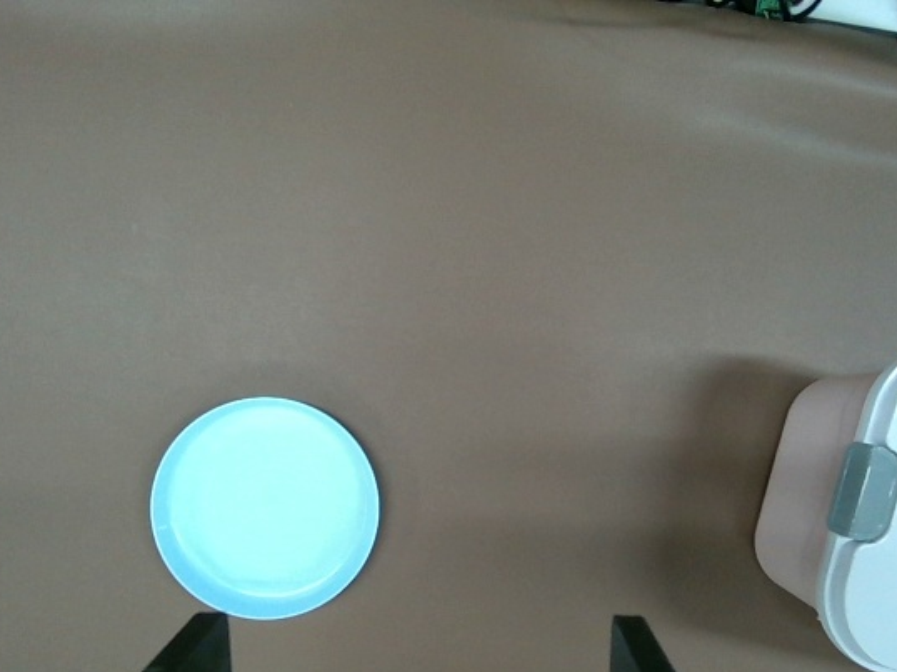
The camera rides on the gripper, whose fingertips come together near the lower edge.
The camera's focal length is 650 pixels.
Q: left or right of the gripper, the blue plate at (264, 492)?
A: left
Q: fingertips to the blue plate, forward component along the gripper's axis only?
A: 0.380 m
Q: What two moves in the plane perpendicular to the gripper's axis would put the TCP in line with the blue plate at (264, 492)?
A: 0.157 m to the left / 0.044 m down
